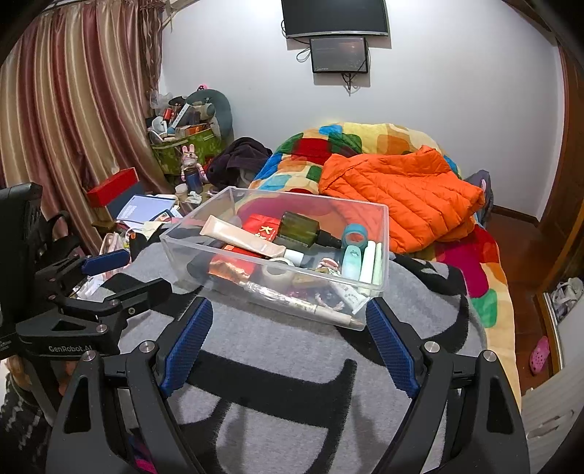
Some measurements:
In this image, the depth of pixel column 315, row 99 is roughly 1.455 m.
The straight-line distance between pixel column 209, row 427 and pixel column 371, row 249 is 0.288 m.
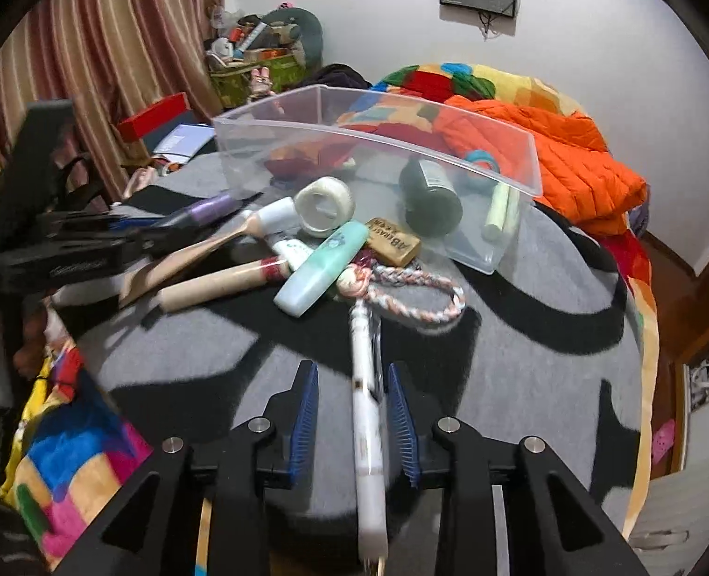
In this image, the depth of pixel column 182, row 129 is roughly 0.766 m.
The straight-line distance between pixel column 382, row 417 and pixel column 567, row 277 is 0.185 m.
